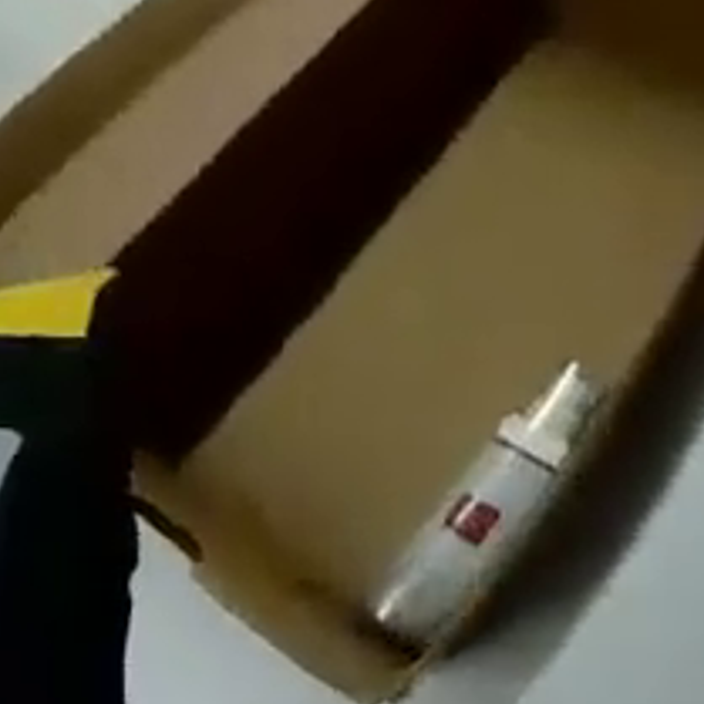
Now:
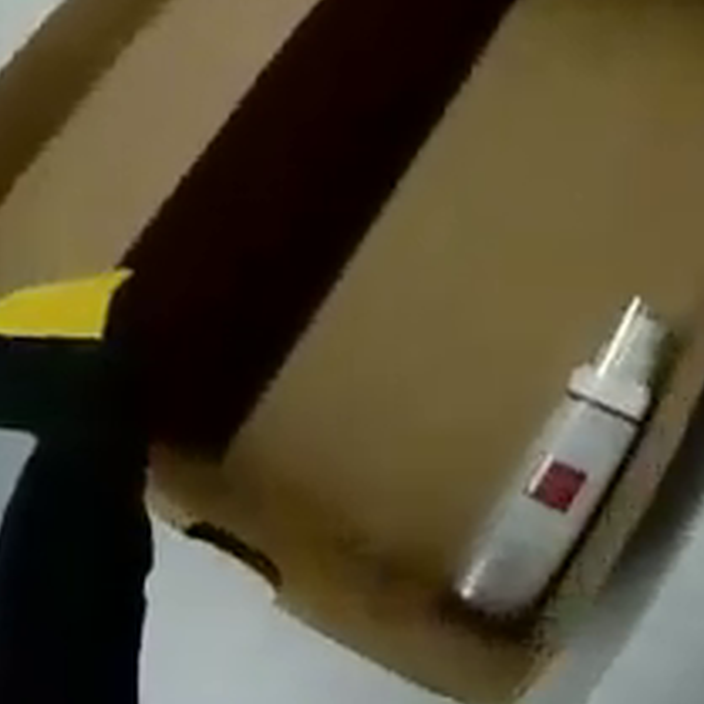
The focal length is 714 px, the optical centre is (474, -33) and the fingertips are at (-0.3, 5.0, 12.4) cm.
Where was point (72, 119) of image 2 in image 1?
[81, 152]
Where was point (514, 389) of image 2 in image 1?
[451, 430]
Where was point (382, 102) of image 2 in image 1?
[362, 163]
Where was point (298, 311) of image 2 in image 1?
[265, 344]
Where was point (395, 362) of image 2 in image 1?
[349, 400]
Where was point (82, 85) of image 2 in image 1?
[95, 124]
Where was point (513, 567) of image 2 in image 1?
[426, 593]
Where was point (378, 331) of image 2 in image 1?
[337, 373]
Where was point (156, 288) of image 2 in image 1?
[139, 299]
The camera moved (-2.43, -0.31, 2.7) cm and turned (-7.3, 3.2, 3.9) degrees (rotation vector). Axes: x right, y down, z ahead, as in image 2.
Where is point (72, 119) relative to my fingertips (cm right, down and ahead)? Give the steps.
Same point in image 1: (81, 152)
Lens distortion: too large to triangulate
Estimated depth ≈ 29.4 cm
Right of the camera ≈ -19.1 cm
Down from the camera ≈ 7.2 cm
Offset = (right, down, depth) - fingertips = (-19.1, 7.2, 29.4) - (-0.3, 5.0, 12.4) = (-18.8, 2.2, 17.0) cm
Between the fingers? no
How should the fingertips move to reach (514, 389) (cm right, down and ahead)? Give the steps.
Same point in image 1: (451, 430)
Lens distortion: too large to triangulate
Estimated depth ≈ 22.0 cm
Right of the camera ≈ 1.4 cm
Down from the camera ≈ 14.9 cm
Offset = (right, down, depth) - fingertips = (1.4, 14.9, 22.0) - (-0.3, 5.0, 12.4) = (1.7, 9.9, 9.6) cm
Between the fingers? no
